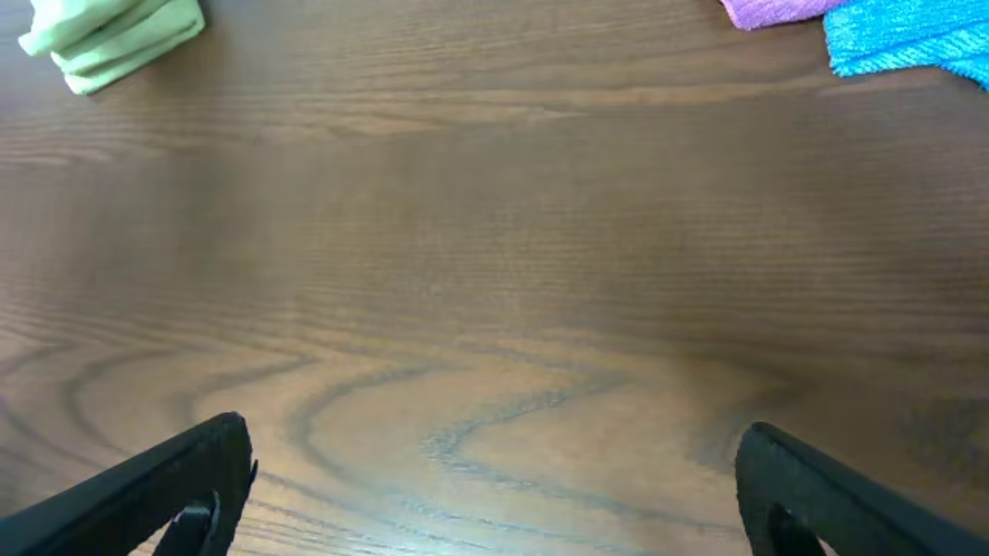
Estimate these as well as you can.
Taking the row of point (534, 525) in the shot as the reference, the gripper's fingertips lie above it.
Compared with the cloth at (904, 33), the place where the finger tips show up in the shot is lower.
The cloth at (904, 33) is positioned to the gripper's right.
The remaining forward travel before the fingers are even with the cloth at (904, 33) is 9.3 in.
